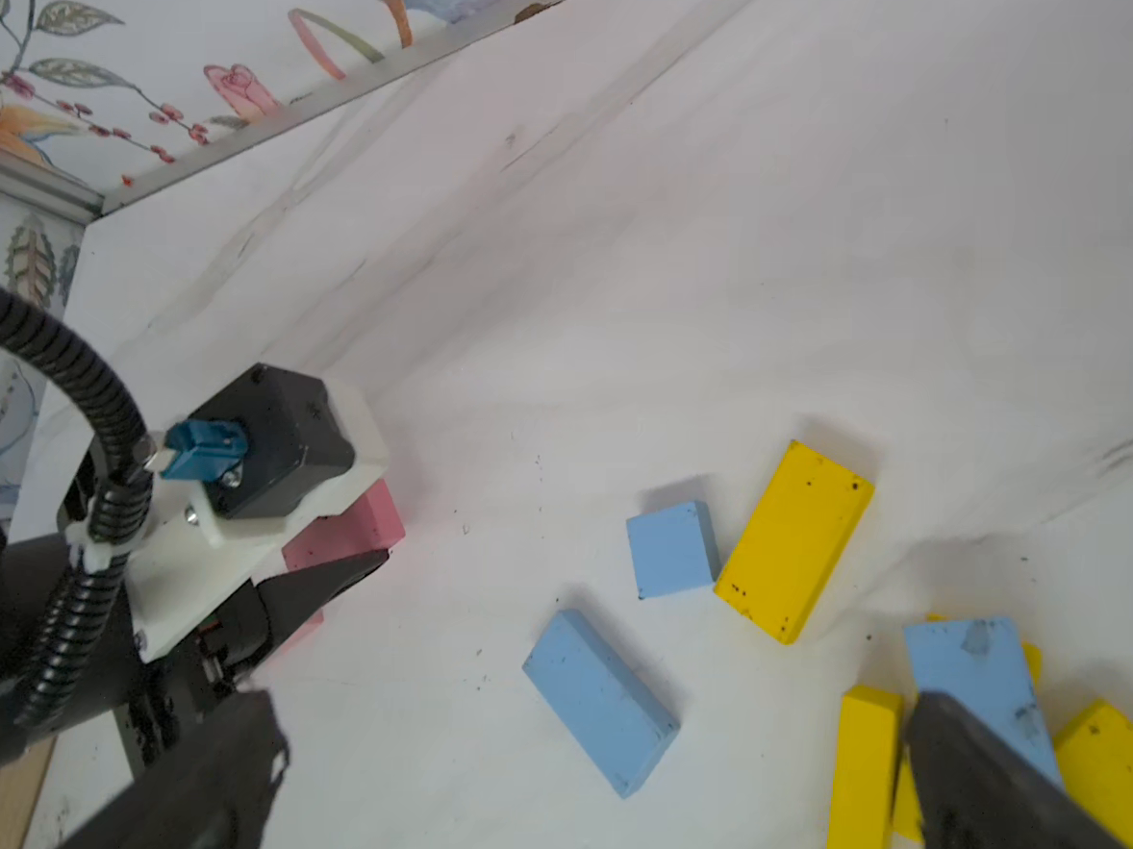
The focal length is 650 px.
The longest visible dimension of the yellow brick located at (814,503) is 2.3 in.
